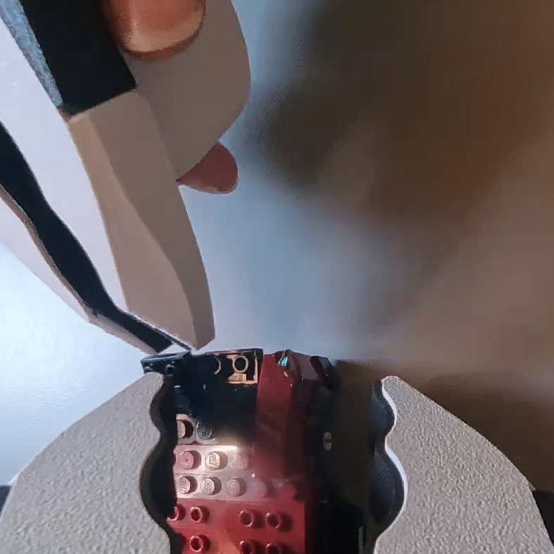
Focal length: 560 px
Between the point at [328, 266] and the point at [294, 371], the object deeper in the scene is the point at [328, 266].
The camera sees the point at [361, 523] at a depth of 15 cm.
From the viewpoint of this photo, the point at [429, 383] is 15 cm away.
